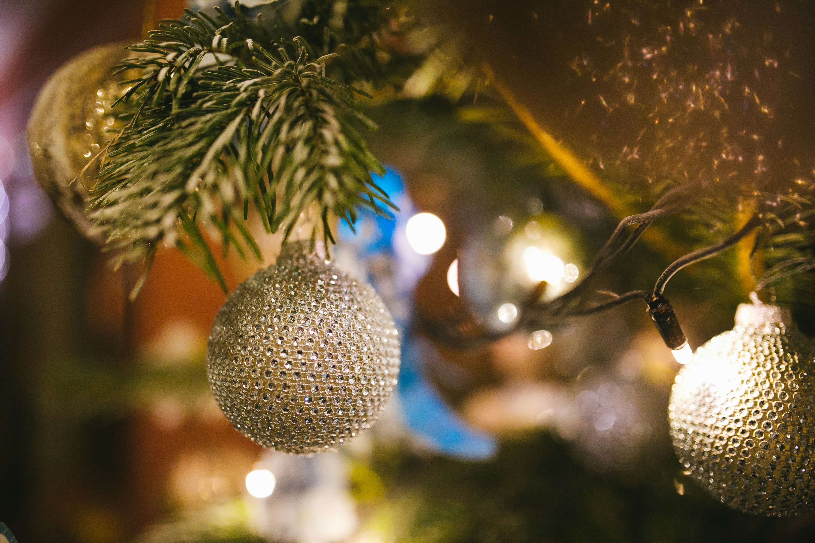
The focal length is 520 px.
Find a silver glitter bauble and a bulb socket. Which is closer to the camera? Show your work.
Silver glitter bauble: at (302, 354), depth ≈ 15.4 cm
Bulb socket: at (667, 322), depth ≈ 18.0 cm
Depths: 15.4 < 18.0
Answer: silver glitter bauble
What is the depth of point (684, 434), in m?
0.179
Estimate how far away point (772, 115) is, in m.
0.165
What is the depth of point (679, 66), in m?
0.175
